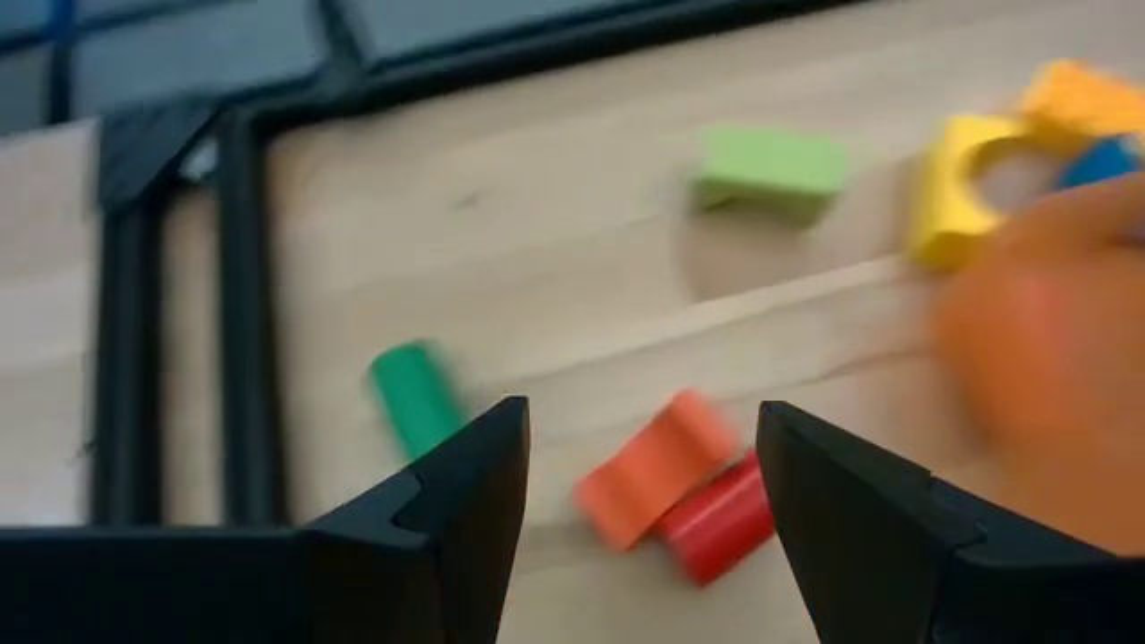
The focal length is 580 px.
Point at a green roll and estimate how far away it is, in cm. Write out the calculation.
Pixel: (417, 396)
Endpoints: (381, 414), (451, 379)
Span in pixels = √((451 − 381)² + (414 − 379)²) = 78 px
True span ≈ 3.3 cm
Depth = focal length × true span / span in pixels = 580 × 3.3 / 78 = 24.5 cm
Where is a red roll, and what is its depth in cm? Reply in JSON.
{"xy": [720, 521], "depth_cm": 22.0}
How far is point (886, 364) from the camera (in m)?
0.260
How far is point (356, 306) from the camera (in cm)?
28.1
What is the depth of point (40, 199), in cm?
31.0
